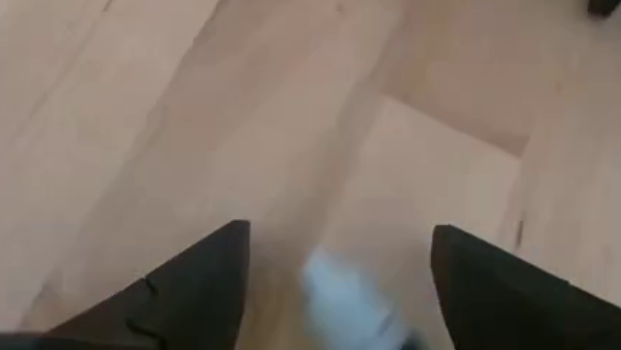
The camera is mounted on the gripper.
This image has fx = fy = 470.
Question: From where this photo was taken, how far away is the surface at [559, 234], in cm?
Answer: 12.4 centimetres

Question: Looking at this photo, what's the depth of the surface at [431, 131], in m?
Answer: 0.127 metres

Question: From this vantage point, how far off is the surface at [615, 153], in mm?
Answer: 132 millimetres

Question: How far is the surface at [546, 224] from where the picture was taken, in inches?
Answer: 4.9 inches

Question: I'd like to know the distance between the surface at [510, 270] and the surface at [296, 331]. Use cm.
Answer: 5.1 centimetres

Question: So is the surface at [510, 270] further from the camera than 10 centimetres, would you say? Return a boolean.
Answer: false

